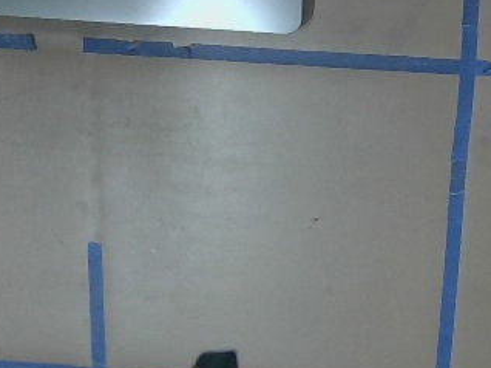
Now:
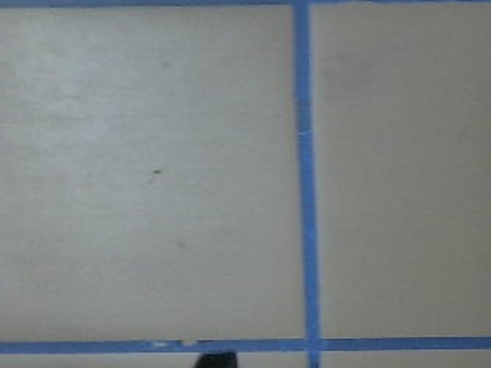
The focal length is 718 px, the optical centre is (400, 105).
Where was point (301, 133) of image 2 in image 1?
[453, 193]
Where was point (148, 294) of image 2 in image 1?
[289, 336]
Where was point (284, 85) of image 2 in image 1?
[443, 148]
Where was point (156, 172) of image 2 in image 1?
[315, 219]
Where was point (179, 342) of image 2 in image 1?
out of view
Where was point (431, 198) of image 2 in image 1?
out of view
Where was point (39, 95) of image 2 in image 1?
[220, 140]
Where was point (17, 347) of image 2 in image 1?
out of view
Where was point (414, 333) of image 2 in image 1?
out of view
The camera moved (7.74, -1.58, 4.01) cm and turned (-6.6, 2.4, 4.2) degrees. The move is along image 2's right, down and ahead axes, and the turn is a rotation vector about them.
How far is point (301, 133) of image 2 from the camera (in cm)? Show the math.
Same point in image 1: (453, 193)
Lens distortion: small
With the camera's turn undone = (453, 193) rotated by (6.6, -2.4, -4.2) degrees = (426, 107)
Disparity in x = 426 - 301 = 125 px
Pixels from centre = 426 - 400 = 26 px
Depth = (focal length * move right - pixels from centre * move ahead) / disparity = (718 * 7.74 - 26 * 4.01) / 125 = (5557.32 - 104.26) / 125 = 5453.06 / 125 = 43.6 cm
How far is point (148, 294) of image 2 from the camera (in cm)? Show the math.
Same point in image 1: (289, 336)
Lens distortion: small
With the camera's turn undone = (289, 336) rotated by (6.6, -2.4, -4.2) degrees = (276, 257)
Disparity in x = 276 - 148 = 128 px
Pixels from centre = 276 - 400 = -124 px
Depth = (focal length * move right - pixels from centre * move ahead) / disparity = (718 * 7.74 - (-124) * 4.01) / 128 = (5557.32 - (-497.24)) / 128 = 6054.56 / 128 = 47.3 cm
